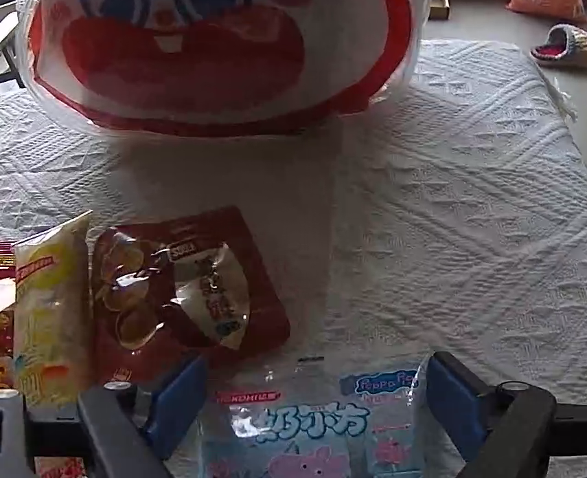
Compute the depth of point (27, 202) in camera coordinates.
about 25.3 centimetres
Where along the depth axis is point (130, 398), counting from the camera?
about 9.6 centimetres
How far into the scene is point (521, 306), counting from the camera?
about 17.1 centimetres
